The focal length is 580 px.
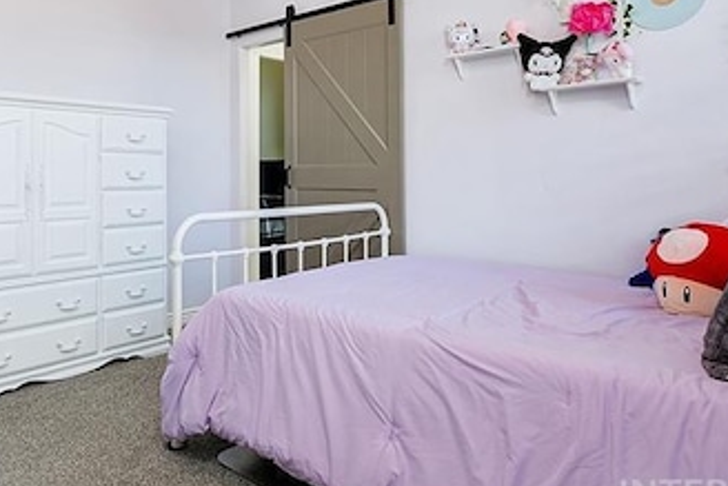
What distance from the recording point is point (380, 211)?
332cm

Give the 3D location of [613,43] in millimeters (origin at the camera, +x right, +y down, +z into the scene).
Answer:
(1032, -875, 2679)

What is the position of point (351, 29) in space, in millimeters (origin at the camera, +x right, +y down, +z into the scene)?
(-88, -1303, 3450)

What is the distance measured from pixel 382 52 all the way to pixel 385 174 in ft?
2.33

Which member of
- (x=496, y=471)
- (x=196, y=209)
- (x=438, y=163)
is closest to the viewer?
(x=496, y=471)

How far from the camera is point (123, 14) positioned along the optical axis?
3.37m

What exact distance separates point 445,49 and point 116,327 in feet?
7.71

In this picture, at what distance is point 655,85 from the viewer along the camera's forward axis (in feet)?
8.74

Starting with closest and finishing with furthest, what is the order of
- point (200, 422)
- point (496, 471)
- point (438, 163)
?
1. point (496, 471)
2. point (200, 422)
3. point (438, 163)

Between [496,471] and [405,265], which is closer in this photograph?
[496,471]

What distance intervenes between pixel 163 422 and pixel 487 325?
4.07 ft

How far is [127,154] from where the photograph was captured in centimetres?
298

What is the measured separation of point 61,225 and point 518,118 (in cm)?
235

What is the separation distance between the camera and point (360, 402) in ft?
5.60

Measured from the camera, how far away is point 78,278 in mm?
2839

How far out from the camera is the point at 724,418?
1306 millimetres

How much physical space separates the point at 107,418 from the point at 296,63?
243cm

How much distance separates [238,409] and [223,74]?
114 inches

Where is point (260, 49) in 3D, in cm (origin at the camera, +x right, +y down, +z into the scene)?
(-78, -145, 412)

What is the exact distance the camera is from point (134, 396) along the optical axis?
2.69 metres

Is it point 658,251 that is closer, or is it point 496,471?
point 496,471

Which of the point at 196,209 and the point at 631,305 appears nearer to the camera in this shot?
the point at 631,305

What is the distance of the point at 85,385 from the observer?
2.77 meters
